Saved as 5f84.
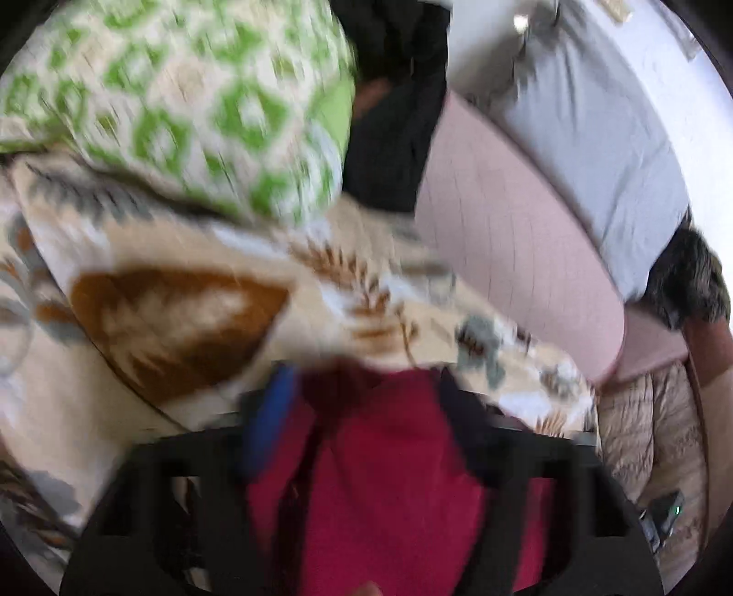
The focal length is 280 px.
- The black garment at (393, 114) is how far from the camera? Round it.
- ~26 cm
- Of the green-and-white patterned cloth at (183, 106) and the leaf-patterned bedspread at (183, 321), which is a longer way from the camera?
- The leaf-patterned bedspread
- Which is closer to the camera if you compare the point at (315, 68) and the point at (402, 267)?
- The point at (315, 68)
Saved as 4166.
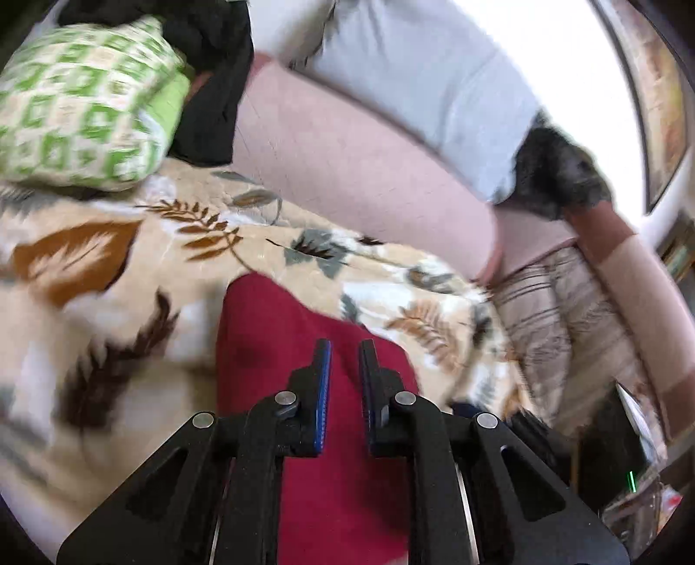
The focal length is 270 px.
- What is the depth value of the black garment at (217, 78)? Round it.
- ~27 cm
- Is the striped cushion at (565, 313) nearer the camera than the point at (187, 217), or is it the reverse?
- The point at (187, 217)
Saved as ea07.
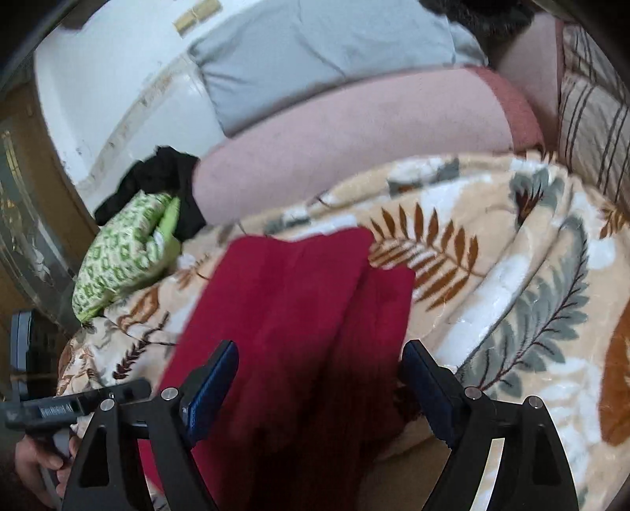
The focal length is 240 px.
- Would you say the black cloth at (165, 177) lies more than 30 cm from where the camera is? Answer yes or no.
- Yes
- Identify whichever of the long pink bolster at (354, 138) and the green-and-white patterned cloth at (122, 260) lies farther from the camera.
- The green-and-white patterned cloth
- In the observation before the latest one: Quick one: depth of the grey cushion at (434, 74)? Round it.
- ~39 cm
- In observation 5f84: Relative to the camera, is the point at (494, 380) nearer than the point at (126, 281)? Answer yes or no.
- No
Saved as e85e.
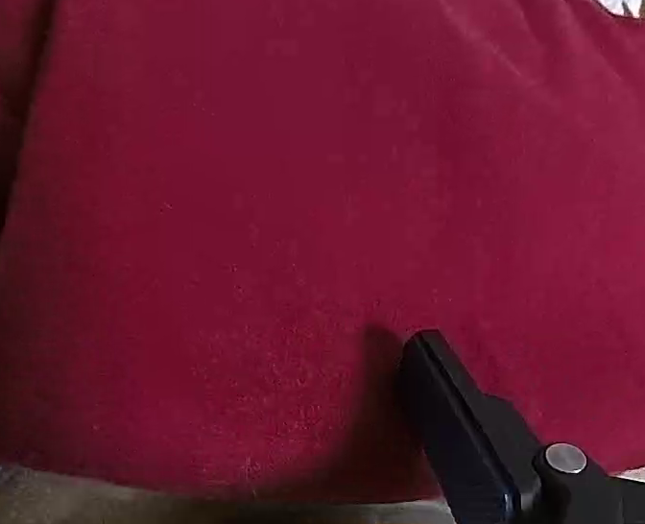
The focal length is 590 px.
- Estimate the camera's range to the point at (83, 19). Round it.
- ~11 cm
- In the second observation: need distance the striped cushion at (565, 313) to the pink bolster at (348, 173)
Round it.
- ~67 cm
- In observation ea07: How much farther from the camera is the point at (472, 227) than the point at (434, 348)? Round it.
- ~8 cm
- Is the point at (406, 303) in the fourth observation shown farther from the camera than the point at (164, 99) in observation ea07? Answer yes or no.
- No
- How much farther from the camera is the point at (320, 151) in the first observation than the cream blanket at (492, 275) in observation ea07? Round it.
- 5 cm
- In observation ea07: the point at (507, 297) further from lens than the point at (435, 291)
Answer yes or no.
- No
